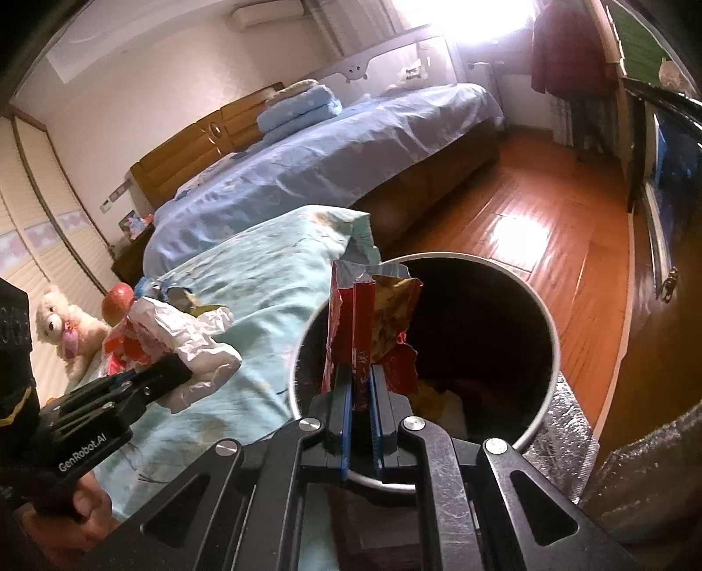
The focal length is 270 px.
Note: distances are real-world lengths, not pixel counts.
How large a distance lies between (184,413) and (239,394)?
7.3cm

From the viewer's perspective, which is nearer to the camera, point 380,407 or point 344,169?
point 380,407

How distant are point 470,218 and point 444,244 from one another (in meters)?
0.210

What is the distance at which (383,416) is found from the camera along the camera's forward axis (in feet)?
0.277

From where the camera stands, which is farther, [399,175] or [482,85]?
[482,85]

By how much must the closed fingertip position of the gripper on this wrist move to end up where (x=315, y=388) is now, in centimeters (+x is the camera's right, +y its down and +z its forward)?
(-3.4, 3.5, 8.3)

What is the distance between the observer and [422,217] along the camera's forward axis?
1.144 m

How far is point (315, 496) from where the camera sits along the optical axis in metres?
0.143

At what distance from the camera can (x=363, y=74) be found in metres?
1.547

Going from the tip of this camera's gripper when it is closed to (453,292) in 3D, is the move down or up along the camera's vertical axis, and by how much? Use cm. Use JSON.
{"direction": "up", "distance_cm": 4.6}

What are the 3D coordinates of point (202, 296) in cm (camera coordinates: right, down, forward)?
(-20.6, -0.7, 32.2)

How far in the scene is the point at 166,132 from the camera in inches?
65.95

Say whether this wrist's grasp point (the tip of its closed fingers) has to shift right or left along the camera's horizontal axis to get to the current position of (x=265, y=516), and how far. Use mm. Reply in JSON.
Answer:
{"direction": "left", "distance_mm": 21}

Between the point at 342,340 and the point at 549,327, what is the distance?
0.143 metres

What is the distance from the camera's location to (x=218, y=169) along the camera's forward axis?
5.836ft

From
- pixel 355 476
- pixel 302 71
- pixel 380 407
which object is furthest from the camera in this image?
pixel 302 71

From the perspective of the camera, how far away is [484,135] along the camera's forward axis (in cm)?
114.5

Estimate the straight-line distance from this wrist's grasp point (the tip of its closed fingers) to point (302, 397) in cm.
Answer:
8.2

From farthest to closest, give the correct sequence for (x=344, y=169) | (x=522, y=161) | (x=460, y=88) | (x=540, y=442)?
(x=522, y=161) > (x=460, y=88) > (x=344, y=169) > (x=540, y=442)

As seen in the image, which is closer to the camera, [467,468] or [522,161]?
[467,468]

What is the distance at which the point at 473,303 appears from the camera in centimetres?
24.2

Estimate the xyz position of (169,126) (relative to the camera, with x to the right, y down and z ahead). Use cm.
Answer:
(-174.9, -163.7, 167.2)

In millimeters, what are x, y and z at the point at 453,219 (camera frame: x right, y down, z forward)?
(418, -350, 1072)

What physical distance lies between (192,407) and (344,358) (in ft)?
0.547

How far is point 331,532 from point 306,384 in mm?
117

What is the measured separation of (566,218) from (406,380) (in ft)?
3.887

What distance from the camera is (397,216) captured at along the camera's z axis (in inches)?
37.53
